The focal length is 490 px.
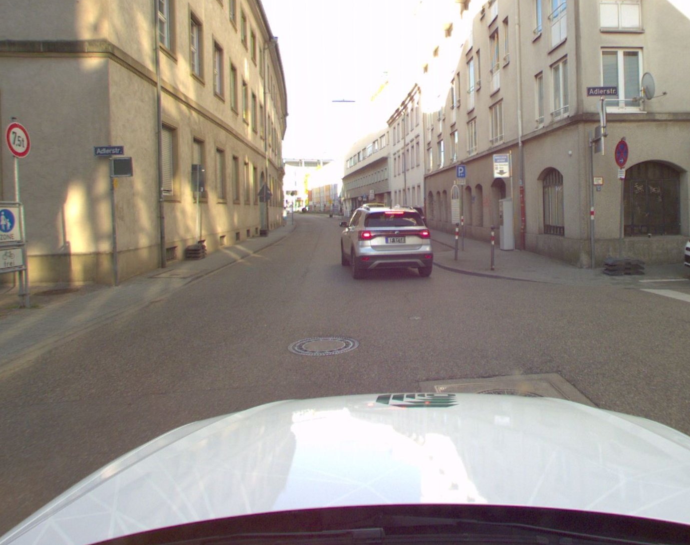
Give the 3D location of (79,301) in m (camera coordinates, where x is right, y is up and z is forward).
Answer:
(-4.71, -0.45, 9.72)

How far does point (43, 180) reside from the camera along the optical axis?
11.3 metres

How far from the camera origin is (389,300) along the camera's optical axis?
777 cm

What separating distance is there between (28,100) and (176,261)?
5688 millimetres

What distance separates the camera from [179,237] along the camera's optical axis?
15532 millimetres

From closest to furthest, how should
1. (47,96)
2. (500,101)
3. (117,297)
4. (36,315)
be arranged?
1. (36,315)
2. (117,297)
3. (47,96)
4. (500,101)

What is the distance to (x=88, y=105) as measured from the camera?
1103 cm

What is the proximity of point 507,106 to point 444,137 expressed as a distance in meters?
10.3

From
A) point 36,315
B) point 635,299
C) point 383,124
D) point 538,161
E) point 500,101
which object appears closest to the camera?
point 635,299

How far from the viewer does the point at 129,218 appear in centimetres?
1214

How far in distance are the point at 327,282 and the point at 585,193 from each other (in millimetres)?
6471

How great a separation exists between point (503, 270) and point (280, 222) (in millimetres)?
35599

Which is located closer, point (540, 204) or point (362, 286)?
point (362, 286)

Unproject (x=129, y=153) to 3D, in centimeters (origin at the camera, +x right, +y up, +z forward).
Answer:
(-497, 283, 1195)

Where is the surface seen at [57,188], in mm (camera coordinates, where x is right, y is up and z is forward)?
(-6115, 1878, 11306)

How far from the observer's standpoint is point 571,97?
10938mm

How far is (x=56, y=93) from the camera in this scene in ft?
36.3

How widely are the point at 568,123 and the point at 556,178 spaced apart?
183 cm

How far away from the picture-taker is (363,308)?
288 inches

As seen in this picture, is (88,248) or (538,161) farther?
(538,161)

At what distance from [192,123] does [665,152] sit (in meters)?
14.3

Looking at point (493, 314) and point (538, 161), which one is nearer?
point (493, 314)

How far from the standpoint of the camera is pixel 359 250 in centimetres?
1014
